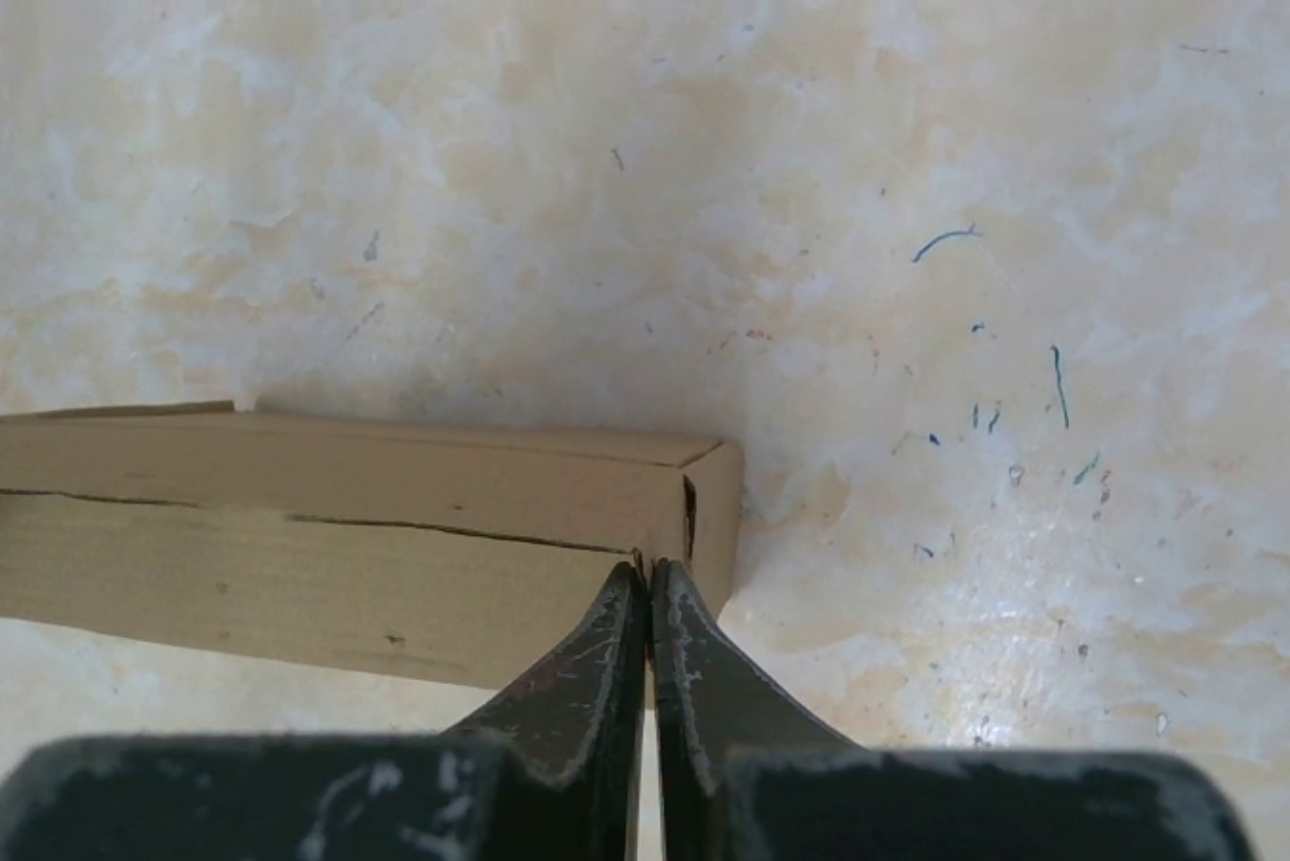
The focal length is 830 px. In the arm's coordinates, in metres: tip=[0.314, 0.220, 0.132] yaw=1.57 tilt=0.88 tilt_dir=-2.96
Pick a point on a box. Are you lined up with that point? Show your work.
Box: at (390, 548)
Going straight down, the gripper lands at: (722, 533)
Error right in the picture ≈ -0.065 m
Error up in the picture ≈ 0.001 m
Picture right, in the arm's axes = (cos(yaw), sin(yaw)) = (cos(1.57), sin(1.57)) = (0.001, 1.000)
Picture up, in the arm's axes = (-sin(yaw), cos(yaw)) = (-1.000, 0.001)
Move = error right × picture right + error up × picture up = -0.065 × (0.001, 1.000) + 0.001 × (-1.000, 0.001) = (-0.001, -0.065) m
New position = tip + move = (0.314, 0.220) + (-0.001, -0.065) = (0.313, 0.155) m
Length of the move = √((-0.001)² + (-0.065)²) = 0.065 m
Lined up (within 0.02 m)? 0.065 ≥ 0.02, so no
